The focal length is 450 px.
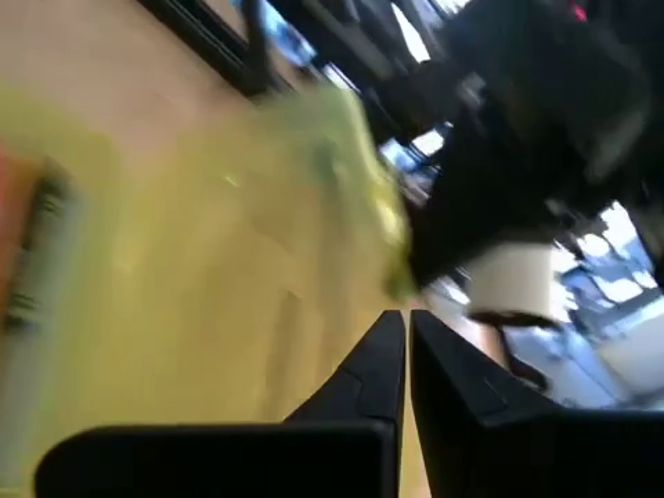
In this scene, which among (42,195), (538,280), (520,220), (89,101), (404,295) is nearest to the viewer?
(520,220)

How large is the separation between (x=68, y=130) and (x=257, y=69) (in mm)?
239

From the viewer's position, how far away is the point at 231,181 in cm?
40.8

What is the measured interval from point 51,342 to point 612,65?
25.8cm

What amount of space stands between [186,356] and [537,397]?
254 millimetres

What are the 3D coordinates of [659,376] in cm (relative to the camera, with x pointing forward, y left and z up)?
(365.1, -282.3, -110.5)

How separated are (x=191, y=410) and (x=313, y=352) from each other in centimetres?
12.2

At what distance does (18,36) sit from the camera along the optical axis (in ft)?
1.05

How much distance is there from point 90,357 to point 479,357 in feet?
0.75

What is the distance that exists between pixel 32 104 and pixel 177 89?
0.15 metres

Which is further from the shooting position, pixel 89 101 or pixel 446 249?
pixel 89 101

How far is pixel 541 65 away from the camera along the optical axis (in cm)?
10.1

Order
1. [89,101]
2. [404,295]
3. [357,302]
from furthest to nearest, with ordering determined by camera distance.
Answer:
[357,302] > [89,101] > [404,295]

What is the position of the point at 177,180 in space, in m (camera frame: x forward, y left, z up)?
(0.359, 0.119, 0.053)

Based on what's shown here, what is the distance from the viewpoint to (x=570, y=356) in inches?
154.99

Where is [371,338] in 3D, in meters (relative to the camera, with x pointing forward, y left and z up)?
(0.087, -0.008, -0.017)

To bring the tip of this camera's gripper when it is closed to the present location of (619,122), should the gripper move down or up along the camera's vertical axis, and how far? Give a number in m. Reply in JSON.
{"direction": "up", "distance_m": 0.047}

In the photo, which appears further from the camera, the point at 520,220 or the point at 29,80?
the point at 29,80

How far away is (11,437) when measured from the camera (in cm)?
20.0

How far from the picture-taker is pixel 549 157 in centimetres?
15.0

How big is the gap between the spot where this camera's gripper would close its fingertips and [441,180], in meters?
0.09

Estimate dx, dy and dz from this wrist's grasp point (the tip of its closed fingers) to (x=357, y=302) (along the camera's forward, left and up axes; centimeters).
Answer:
(34.7, -0.9, -3.5)

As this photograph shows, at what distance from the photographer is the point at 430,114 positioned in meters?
0.49

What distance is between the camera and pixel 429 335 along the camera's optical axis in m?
0.09

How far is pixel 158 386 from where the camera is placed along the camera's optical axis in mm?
260

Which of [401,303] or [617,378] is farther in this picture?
[617,378]

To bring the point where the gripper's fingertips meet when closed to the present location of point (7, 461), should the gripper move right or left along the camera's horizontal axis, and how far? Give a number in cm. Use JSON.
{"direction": "left", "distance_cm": 15.3}
